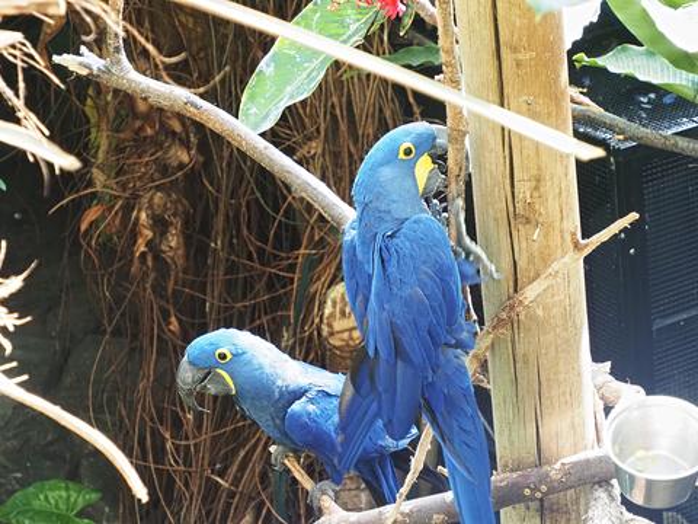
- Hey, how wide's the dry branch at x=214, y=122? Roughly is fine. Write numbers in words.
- three centimetres
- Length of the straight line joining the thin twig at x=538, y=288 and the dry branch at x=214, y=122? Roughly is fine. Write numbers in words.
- sixty-one centimetres
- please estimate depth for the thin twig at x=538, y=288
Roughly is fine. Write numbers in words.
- two hundred twenty-four centimetres
